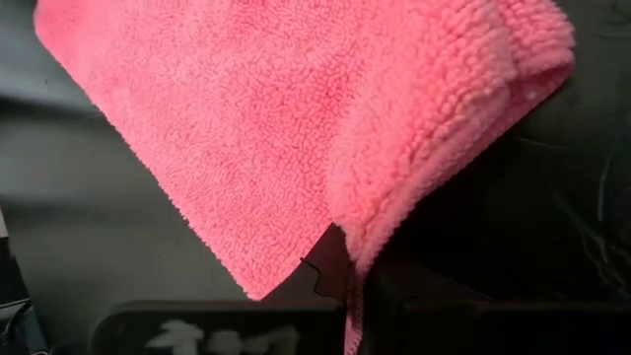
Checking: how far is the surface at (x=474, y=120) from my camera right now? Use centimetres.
Depth: 8 cm.
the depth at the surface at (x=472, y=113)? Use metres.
The depth is 0.08 m.
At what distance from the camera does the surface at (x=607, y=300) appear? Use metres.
Depth: 0.07 m.
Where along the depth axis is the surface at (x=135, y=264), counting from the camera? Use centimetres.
It's roughly 20 cm from the lens.
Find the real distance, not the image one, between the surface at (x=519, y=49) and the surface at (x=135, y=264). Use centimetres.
~22 cm
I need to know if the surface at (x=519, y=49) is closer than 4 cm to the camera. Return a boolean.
False
